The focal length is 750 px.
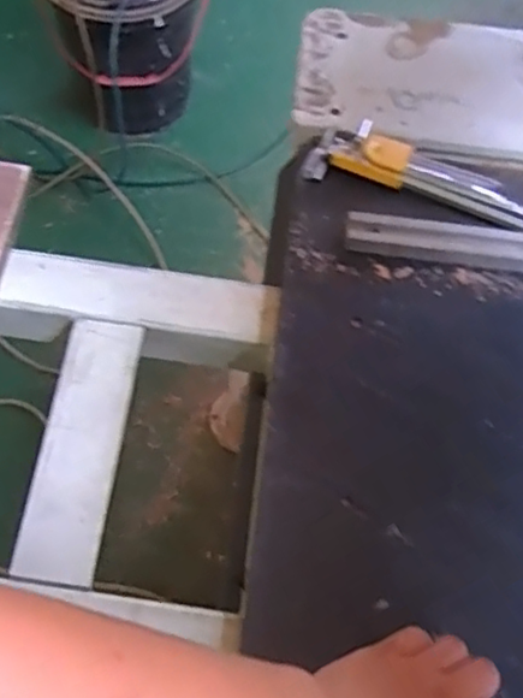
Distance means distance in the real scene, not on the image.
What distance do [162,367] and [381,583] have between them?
0.982m

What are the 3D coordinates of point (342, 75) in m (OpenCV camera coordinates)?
(0.079, -0.272, 0.753)

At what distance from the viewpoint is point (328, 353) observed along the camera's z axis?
606mm

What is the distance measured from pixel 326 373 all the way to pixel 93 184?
1272 millimetres

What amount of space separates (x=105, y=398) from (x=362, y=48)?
0.446 meters

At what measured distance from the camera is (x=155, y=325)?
0.639m

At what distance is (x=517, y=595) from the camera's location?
51.7 cm

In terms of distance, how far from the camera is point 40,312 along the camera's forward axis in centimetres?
64.5

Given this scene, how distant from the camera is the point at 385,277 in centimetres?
64.7

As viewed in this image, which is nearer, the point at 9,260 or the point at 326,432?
the point at 326,432

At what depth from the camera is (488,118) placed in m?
0.729

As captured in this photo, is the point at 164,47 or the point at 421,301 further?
the point at 164,47

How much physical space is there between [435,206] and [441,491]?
10.31 inches

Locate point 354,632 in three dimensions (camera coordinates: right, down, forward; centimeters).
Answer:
(6.1, 18.8, 50.4)

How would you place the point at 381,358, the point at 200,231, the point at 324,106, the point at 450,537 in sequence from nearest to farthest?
the point at 450,537 → the point at 381,358 → the point at 324,106 → the point at 200,231

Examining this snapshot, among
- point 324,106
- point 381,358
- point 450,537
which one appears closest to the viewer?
point 450,537

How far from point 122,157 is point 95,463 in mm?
1218

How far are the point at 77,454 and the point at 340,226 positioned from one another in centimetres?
29.6

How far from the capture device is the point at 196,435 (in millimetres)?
1426

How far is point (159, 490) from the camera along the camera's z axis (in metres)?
1.378

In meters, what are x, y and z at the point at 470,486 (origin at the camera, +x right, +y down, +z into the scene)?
(0.151, 0.100, 0.555)

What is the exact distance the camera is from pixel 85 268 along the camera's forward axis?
66.0cm

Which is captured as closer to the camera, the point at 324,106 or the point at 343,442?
the point at 343,442
